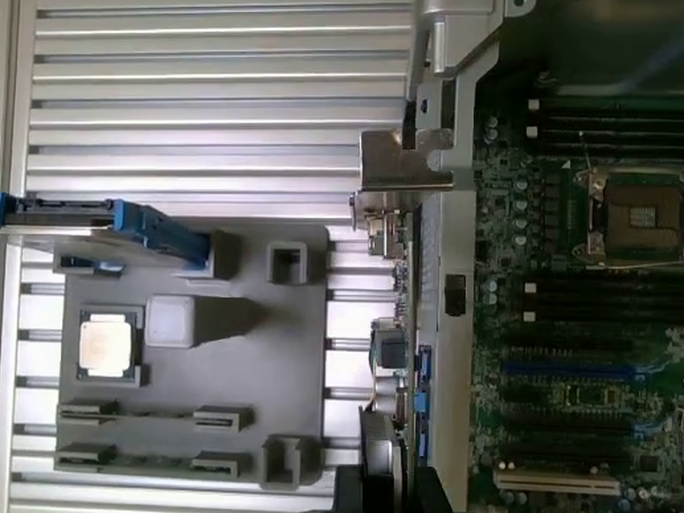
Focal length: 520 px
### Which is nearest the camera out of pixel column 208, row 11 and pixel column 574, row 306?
pixel column 574, row 306

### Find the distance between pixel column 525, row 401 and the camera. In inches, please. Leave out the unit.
15.0

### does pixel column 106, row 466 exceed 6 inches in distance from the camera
yes

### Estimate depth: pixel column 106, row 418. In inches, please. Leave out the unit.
15.7

